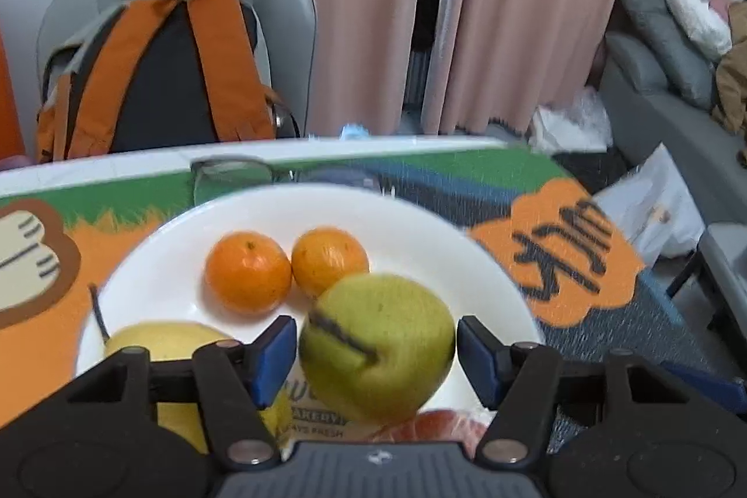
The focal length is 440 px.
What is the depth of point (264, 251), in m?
0.20
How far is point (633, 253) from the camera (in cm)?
28.8
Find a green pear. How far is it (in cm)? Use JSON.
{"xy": [377, 338], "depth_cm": 12.2}
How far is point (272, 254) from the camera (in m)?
0.20
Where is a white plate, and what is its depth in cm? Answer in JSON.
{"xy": [160, 281], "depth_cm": 19.2}
